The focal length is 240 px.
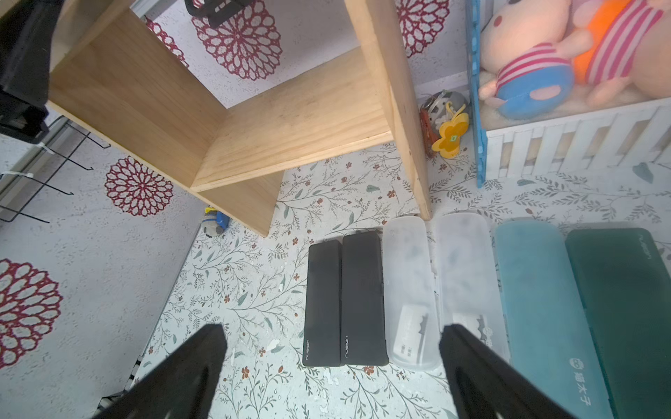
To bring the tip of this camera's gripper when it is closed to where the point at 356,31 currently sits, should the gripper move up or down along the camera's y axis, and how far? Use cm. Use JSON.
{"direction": "up", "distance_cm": 17.5}

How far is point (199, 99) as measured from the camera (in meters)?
0.47

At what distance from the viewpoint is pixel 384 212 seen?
46.9 centimetres

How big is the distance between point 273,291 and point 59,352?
52.3 centimetres

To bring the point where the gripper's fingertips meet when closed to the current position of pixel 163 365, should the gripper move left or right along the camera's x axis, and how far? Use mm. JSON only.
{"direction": "left", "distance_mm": 53}

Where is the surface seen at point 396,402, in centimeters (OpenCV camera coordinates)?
(8.8, 25.1, 32.0)

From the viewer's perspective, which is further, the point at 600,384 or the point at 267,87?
the point at 267,87

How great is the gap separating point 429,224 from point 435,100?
218 mm

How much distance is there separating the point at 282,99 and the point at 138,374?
2.294 ft

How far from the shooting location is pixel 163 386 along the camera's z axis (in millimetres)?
66

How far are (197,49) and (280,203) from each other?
1.393 ft

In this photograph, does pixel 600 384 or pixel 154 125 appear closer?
pixel 600 384

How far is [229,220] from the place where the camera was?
0.70 m

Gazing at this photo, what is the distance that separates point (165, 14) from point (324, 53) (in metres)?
0.38

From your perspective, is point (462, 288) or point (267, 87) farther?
point (267, 87)

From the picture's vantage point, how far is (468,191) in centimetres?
40.9

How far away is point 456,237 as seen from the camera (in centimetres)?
38.1

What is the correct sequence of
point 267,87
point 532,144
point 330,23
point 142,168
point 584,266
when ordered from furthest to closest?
point 142,168 > point 267,87 > point 330,23 > point 532,144 > point 584,266

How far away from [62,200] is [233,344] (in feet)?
1.72

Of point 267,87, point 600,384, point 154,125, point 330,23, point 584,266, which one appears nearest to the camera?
point 600,384

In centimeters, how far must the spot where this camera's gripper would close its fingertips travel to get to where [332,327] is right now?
32.6

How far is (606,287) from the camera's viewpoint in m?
0.27

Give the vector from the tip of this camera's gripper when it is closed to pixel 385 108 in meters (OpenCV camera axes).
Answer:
(0.053, -0.141, 0.140)

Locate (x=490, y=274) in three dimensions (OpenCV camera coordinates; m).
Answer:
(0.228, 0.094, 0.337)

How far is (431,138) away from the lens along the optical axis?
451mm

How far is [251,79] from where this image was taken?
647 millimetres

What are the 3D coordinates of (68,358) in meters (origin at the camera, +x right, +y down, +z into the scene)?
(-0.619, 0.336, 0.550)
